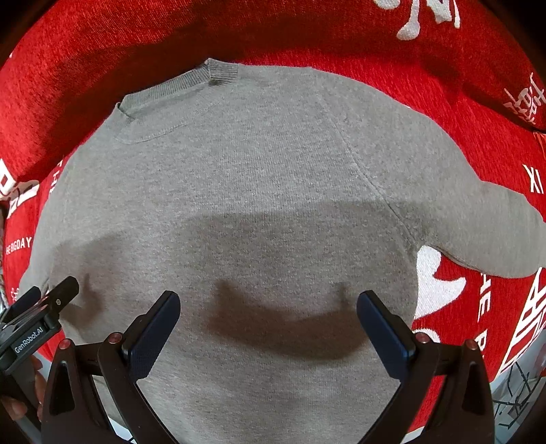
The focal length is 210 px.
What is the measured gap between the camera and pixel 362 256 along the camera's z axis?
153 millimetres

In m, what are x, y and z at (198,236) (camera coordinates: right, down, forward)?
(-0.059, 0.004, 0.170)

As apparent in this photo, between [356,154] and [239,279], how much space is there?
0.14m

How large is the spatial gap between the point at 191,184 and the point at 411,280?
0.680 feet

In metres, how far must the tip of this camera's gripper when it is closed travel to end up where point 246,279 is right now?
0.04

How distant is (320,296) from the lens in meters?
0.15

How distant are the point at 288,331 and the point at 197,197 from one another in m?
0.13

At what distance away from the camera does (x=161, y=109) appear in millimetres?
199

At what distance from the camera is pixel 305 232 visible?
0.527 ft

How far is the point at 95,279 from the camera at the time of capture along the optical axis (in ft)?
0.59

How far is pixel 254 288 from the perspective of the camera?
0.523 feet

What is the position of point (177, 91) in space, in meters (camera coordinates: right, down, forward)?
(-0.112, -0.172, 0.199)

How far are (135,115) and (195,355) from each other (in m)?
0.28

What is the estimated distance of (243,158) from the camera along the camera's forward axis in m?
0.17

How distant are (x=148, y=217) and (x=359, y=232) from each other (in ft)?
0.62

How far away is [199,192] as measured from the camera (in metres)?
0.17

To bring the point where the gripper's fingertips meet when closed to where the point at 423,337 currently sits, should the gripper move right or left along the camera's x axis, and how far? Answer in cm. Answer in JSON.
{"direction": "right", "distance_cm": 6.5}

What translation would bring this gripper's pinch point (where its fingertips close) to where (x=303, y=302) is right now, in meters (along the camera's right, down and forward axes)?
(0.025, 0.017, 0.024)

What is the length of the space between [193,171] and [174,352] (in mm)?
169

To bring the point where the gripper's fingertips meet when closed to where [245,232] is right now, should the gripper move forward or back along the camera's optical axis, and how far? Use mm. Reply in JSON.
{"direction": "forward", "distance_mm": 37}

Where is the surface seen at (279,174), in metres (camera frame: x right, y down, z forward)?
(0.009, -0.046, 0.167)

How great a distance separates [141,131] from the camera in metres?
0.20
